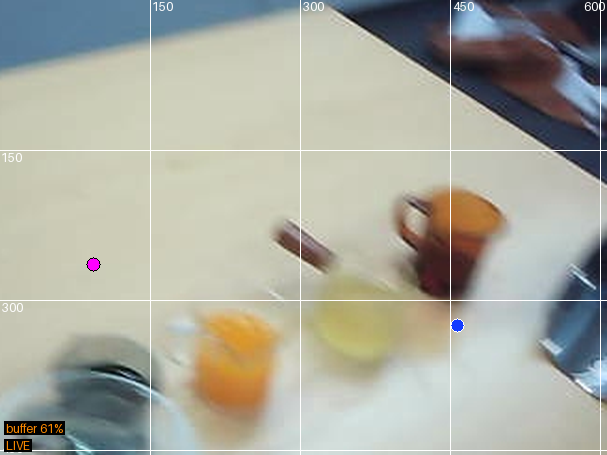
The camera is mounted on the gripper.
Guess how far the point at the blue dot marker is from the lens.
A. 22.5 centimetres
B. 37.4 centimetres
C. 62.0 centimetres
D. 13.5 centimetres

C

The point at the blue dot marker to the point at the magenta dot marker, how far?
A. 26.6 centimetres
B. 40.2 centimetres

A

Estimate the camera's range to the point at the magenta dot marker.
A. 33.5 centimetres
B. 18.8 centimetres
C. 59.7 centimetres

C

